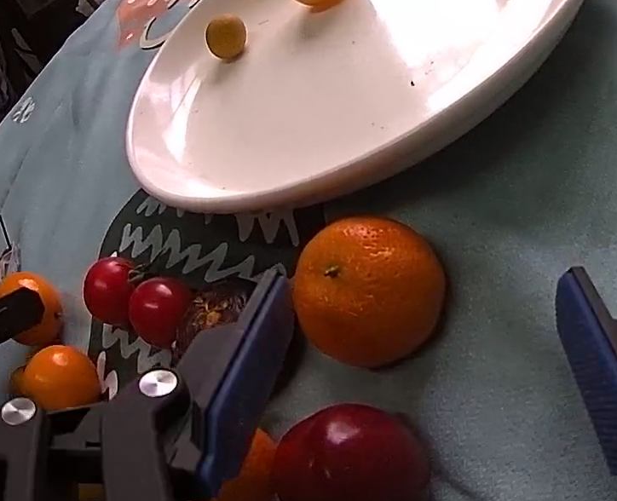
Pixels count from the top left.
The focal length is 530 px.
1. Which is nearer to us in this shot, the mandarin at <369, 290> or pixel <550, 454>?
pixel <550, 454>
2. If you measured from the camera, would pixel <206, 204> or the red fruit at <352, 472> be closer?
red fruit at <352, 472>
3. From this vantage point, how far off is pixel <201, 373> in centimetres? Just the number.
9.5
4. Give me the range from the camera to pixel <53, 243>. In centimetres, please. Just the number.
30.6
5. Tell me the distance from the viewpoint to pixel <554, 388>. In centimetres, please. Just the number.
11.9
